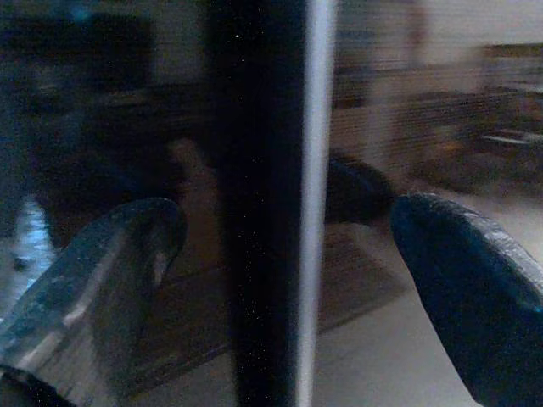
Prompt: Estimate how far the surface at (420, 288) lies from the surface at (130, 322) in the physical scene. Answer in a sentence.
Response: The surface at (130, 322) and the surface at (420, 288) sit about 6.8 cm from each other.

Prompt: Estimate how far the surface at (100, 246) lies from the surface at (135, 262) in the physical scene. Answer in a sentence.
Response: The surface at (135, 262) and the surface at (100, 246) sit about 0.9 cm from each other.

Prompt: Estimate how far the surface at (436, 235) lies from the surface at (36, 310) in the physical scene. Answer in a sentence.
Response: The surface at (36, 310) and the surface at (436, 235) sit about 7.9 cm from each other.

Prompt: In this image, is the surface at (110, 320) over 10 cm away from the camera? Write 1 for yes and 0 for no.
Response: 0

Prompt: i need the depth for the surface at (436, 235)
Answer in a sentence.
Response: From the lens, the surface at (436, 235) is about 7.7 cm away.

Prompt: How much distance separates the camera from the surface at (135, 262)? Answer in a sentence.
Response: The camera is separated from the surface at (135, 262) by 7.2 cm.

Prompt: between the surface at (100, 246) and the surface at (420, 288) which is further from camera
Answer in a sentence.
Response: As for the surface at (100, 246) and the surface at (420, 288), the farther away is the surface at (420, 288).

